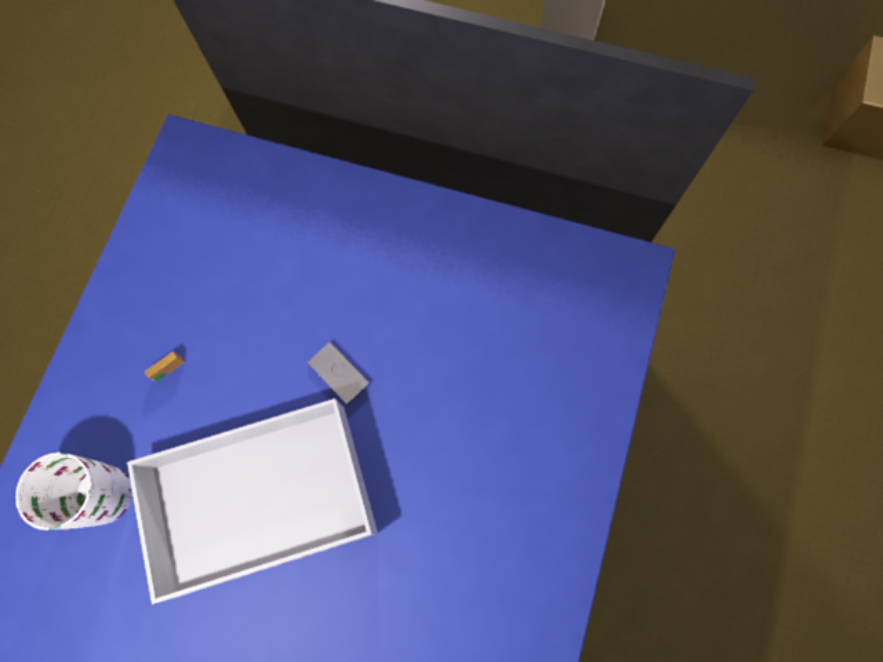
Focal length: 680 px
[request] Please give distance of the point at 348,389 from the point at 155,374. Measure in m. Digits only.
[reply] 0.298
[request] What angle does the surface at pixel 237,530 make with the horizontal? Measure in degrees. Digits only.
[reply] 0
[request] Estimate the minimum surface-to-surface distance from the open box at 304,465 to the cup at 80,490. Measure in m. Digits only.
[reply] 0.028
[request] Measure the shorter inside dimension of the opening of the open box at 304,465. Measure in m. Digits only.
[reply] 0.186
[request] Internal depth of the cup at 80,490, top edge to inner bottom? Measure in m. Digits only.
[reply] 0.131
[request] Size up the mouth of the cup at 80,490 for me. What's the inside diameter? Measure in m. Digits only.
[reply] 0.094
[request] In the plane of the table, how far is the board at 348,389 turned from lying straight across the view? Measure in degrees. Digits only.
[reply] 46
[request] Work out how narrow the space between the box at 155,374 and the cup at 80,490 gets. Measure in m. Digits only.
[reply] 0.138
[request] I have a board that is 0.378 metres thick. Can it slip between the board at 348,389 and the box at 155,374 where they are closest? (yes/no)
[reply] No.
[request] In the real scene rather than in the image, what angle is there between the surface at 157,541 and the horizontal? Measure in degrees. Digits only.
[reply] 90
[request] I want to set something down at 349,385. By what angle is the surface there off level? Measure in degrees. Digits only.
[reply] 0
